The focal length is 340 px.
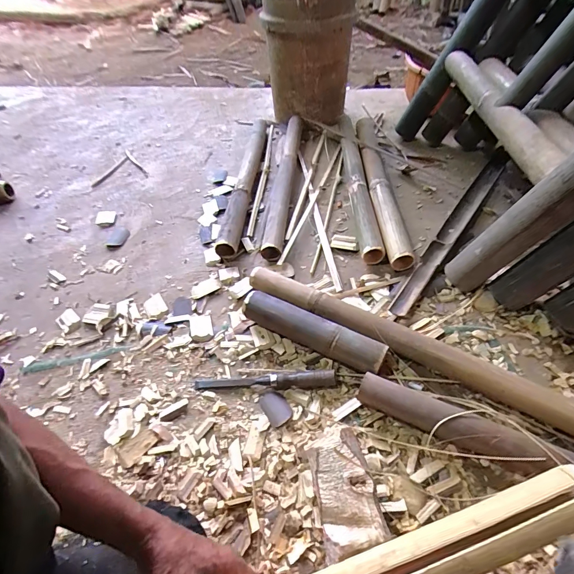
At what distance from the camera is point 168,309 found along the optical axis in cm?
69.1

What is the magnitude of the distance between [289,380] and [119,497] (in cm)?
28.5

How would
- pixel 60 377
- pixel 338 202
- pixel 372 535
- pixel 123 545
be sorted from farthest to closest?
pixel 338 202
pixel 60 377
pixel 372 535
pixel 123 545

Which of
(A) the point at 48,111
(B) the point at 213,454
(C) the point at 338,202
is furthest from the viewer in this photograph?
(A) the point at 48,111

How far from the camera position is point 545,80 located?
2.072 feet

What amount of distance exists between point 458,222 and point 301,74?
2.102 feet

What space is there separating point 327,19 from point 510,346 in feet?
3.019

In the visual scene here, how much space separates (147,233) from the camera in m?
0.854

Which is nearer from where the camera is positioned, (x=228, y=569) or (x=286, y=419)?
(x=228, y=569)

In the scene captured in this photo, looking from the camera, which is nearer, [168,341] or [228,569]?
[228,569]

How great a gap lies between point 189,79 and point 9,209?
147.1 cm

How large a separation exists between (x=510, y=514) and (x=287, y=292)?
437 mm

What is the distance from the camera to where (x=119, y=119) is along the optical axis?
126.2cm

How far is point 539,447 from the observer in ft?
1.468

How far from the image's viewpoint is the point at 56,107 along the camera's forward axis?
4.252ft

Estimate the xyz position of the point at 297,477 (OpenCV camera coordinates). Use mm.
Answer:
(15, 276, 485)

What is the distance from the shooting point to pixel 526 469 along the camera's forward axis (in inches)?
16.73

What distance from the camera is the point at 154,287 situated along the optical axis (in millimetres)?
743

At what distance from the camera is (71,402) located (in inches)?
22.82

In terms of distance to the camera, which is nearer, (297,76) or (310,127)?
(297,76)

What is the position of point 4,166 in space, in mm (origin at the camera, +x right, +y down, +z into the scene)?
(-907, -386, 1078)

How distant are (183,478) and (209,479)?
40 millimetres

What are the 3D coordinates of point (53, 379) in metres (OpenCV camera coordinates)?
(-0.420, 0.167, 0.604)
